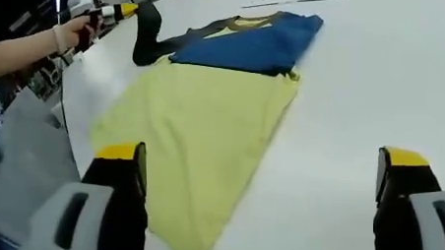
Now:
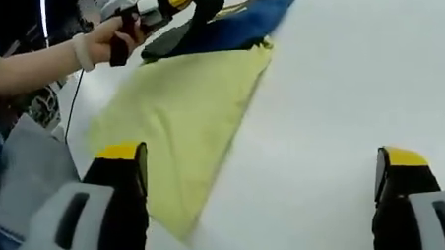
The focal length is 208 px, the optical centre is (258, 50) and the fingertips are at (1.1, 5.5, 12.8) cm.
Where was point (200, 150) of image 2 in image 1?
[217, 180]
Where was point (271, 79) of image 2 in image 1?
[296, 113]
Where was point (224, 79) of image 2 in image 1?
[246, 105]
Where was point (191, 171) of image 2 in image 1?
[207, 203]
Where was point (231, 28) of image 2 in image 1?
[254, 45]
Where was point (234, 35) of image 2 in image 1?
[257, 56]
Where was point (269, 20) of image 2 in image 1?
[296, 45]
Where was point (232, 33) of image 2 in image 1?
[255, 53]
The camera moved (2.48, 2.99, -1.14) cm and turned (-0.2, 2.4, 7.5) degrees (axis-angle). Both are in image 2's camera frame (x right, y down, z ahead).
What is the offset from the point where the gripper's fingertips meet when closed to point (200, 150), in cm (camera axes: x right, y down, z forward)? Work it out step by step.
Same point in image 1: (217, 180)
Lens distortion: too large to triangulate
Estimated depth ≈ 17.0 cm
Right of the camera ≈ -5.4 cm
Down from the camera ≈ 9.2 cm
From the fingertips = (right, down, depth) - fingertips = (-5.4, 9.2, 17.0) - (1.1, 5.5, 12.8) = (-6.5, 3.7, 4.2) cm
Between the fingers? no
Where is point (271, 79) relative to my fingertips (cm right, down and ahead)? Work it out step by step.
Same point in image 1: (296, 113)
Lens distortion: too large to triangulate
Estimated depth ≈ 21.9 cm
Right of the camera = (x - centre x) * depth / focal length = (271 - 258) * 21.9 / 208 = 1.4 cm
Down from the camera = (y - centre y) * depth / focal length = (79 - 50) * 21.9 / 208 = 3.1 cm
From the fingertips = (right, down, depth) - fingertips = (1.4, 3.1, 21.9) - (1.1, 5.5, 12.8) = (0.3, -2.4, 9.1) cm
Between the fingers? no
